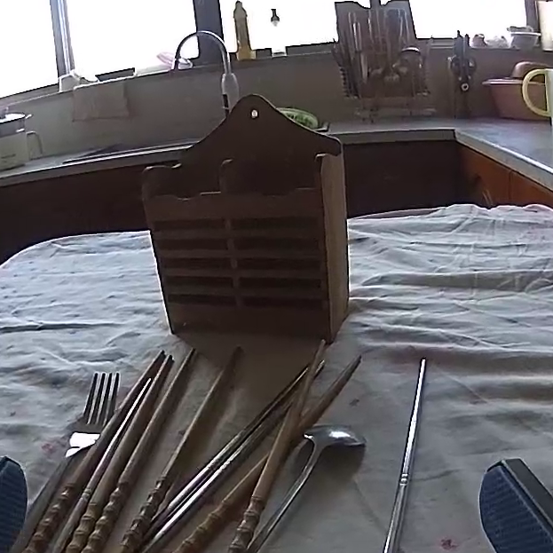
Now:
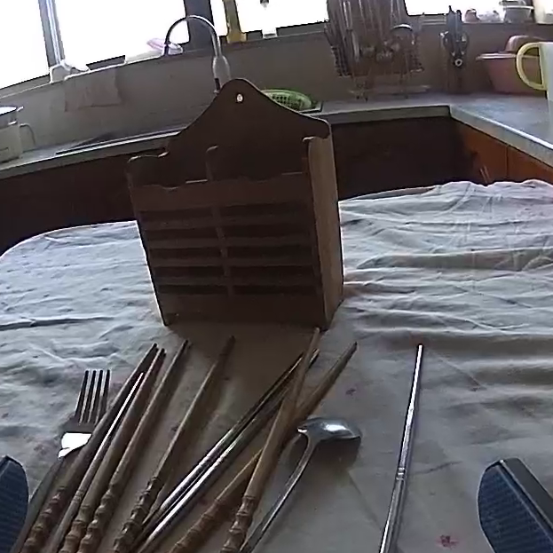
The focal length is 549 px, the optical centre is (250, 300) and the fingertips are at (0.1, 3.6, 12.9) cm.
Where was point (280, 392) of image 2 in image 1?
[286, 402]
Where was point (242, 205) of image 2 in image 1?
[254, 218]
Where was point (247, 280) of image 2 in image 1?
[256, 292]
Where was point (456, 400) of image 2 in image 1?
[458, 412]
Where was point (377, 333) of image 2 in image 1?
[381, 347]
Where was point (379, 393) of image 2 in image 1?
[382, 404]
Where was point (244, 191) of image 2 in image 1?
[257, 204]
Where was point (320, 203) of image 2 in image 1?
[330, 220]
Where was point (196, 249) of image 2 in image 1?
[207, 260]
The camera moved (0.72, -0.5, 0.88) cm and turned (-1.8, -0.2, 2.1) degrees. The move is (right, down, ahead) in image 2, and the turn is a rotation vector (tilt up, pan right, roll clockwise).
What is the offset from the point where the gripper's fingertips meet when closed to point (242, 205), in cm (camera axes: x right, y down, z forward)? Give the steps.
Same point in image 1: (254, 218)
Lens distortion: small
Without the rotation = (254, 218) rotated by (1.8, 0.2, -2.1) degrees = (253, 200)
Disparity in x = 253 - 242 = 11 px
Pixels from centre = 253 - 250 = 3 px
Depth = (focal length · move right - pixels from centre · move ahead) / disparity = (549 · 0.72 - 3 · 0.88) / 11 = (395.28 - 2.64) / 11 = 392.64 / 11 = 35.7 cm
Right of the camera = (x - centre x) · depth / focal length = (242 - 250) · 35.7 / 549 = -0.5 cm
Down from the camera = (y - centre y) · depth / focal length = (205 - 300) · 35.7 / 549 = -6.2 cm
Offset = (right, down, depth) - fingertips = (-0.5, -6.2, 35.7) - (0.1, 3.6, 12.9) = (-0.6, -9.8, 22.8) cm
Between the fingers? no
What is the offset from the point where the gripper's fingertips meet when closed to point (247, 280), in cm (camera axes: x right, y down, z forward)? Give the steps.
Same point in image 1: (256, 292)
Lens distortion: small
Without the rotation = (256, 292) rotated by (1.8, 0.2, -2.1) degrees = (257, 274)
Disparity in x = 257 - 247 = 10 px
Pixels from centre = 257 - 250 = 7 px
Depth = (focal length · move right - pixels from centre · move ahead) / disparity = (549 · 0.72 - 7 · 0.88) / 10 = (395.28 - 6.16) / 10 = 389.12 / 10 = 38.9 cm
Right of the camera = (x - centre x) · depth / focal length = (247 - 250) · 38.9 / 549 = -0.2 cm
Down from the camera = (y - centre y) · depth / focal length = (280 - 300) · 38.9 / 549 = -1.4 cm
Offset = (right, down, depth) - fingertips = (-0.2, -1.4, 38.9) - (0.1, 3.6, 12.9) = (-0.3, -5.0, 26.0) cm
Between the fingers? no
